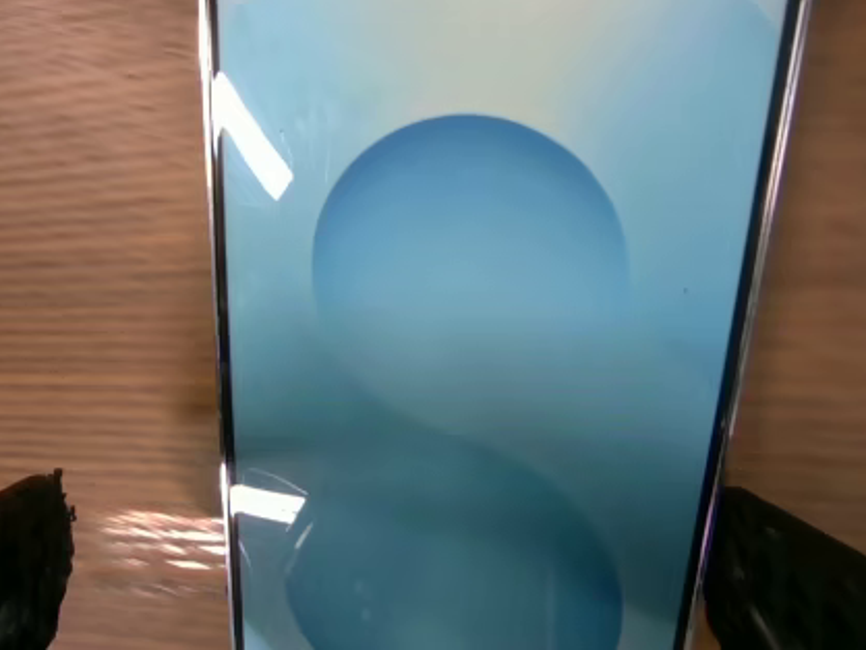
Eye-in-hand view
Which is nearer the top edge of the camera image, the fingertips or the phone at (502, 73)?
The phone at (502, 73) is nearer the top of the camera image than the fingertips.

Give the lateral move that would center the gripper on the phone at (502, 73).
The off-center distance of the phone from the gripper centerline is 1.5 centimeters to the right.

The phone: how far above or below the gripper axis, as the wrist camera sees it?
Looking through the wrist camera, the vertical separation between the gripper's forward line and the phone is 5.8 centimeters up.

